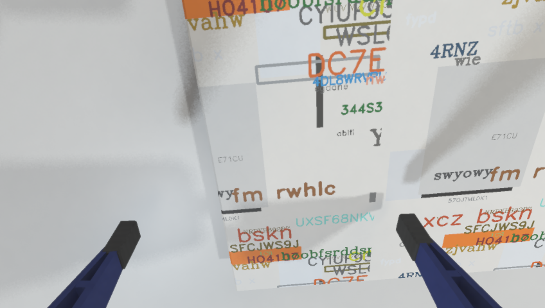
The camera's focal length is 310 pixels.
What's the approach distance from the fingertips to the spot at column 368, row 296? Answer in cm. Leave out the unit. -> 4
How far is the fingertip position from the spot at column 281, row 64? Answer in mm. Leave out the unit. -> 58
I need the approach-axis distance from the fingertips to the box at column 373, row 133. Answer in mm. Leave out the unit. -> 16
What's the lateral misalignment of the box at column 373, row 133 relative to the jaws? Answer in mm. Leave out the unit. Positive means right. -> +39
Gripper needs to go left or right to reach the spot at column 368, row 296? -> right
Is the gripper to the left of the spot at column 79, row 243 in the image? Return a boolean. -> False
